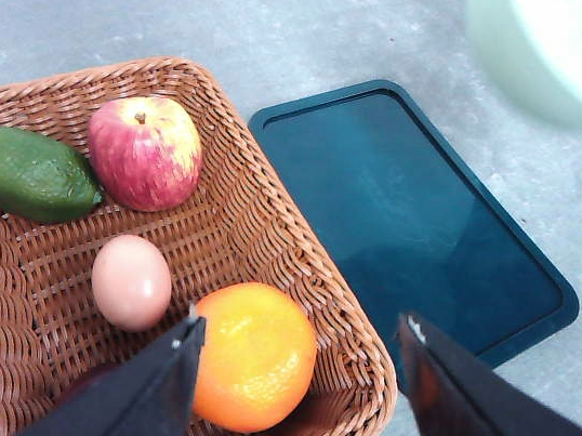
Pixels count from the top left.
Of the red-yellow apple and the orange, the one nearer the lens is the orange.
The dark green fruit lies at roughly 29.6 cm from the camera.
From where the picture was taken, the tan egg is about 28.0 cm away.
The red-yellow apple is approximately 6.8 cm in width.
